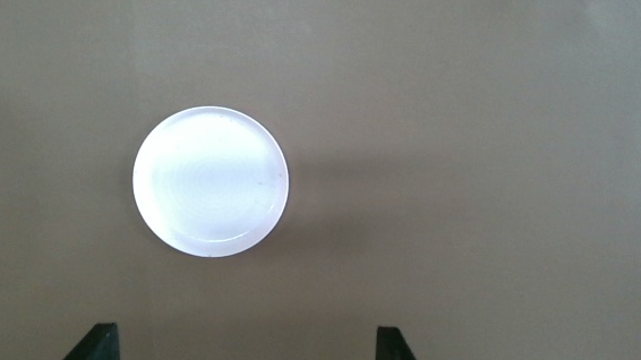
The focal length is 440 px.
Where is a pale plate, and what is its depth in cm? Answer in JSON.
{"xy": [212, 181], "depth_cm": 54.1}
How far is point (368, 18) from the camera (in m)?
0.515
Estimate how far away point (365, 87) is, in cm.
53.1
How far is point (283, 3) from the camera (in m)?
0.506
